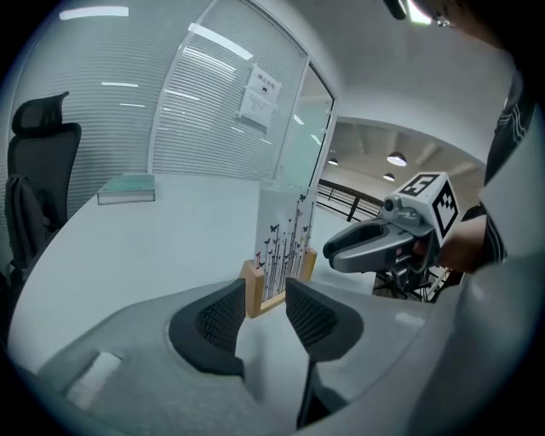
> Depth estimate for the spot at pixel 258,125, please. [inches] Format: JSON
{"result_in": 36.9}
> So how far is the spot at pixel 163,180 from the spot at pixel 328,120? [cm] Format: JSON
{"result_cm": 224.9}
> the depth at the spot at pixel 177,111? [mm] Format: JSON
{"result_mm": 528}
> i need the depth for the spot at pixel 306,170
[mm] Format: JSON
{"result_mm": 1792}
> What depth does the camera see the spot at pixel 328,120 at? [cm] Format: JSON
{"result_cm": 163.8}
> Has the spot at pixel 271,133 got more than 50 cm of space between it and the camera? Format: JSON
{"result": true}
